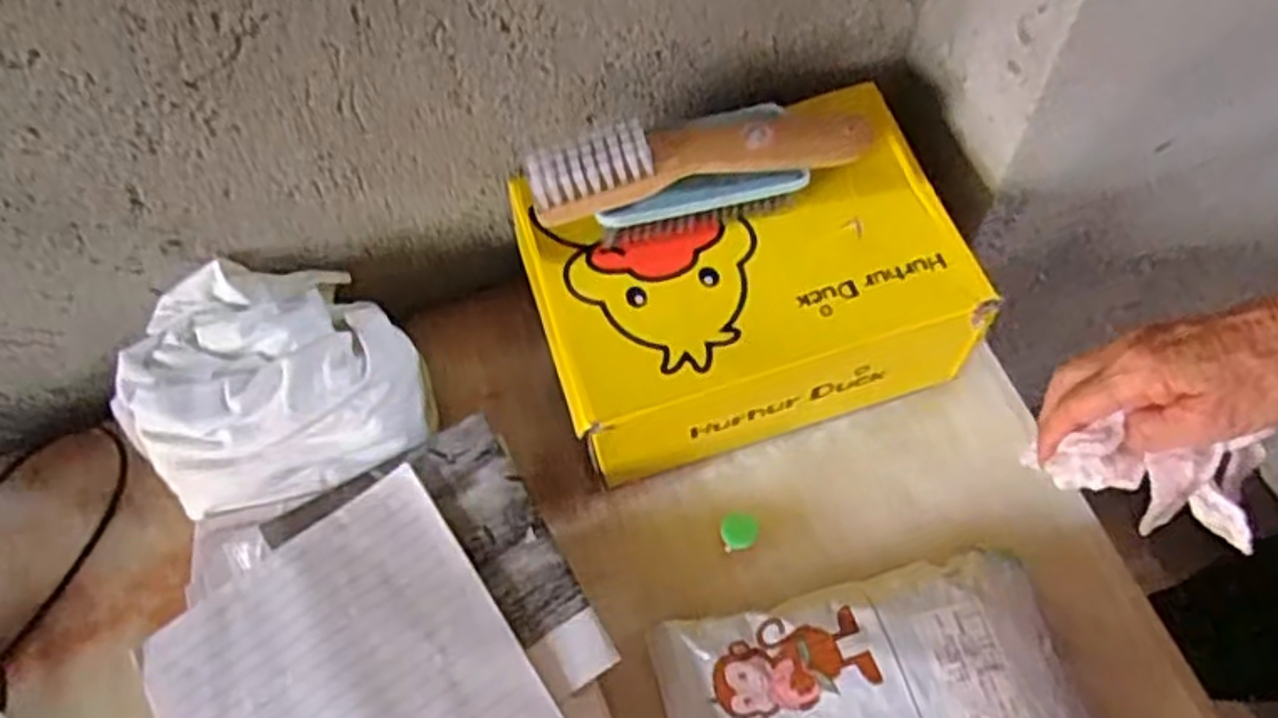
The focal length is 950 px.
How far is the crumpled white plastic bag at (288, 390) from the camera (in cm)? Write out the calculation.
Endpoints: (110, 402), (430, 402)
Real size ≈ 20.0 cm
Apparent size = 430 - 110 = 320 px
Distance from the camera = focal length * real size / apparent size = 950 * 20.0 / 320 = 59.4 cm
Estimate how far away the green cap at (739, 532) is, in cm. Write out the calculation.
Endpoints: (719, 531), (760, 531)
Real size ≈ 2.5 cm
Apparent size = 760 - 719 = 41 px
Distance from the camera = focal length * real size / apparent size = 950 * 2.5 / 41 = 57.9 cm
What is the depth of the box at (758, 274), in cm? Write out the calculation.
Endpoints: (546, 339), (951, 218)
Real size ≈ 26.6 cm
Apparent size = sqrt((951 - 546)^2 + (339 - 218)^2) = 423 px
Distance from the camera = focal length * real size / apparent size = 950 * 26.6 / 423 = 59.7 cm
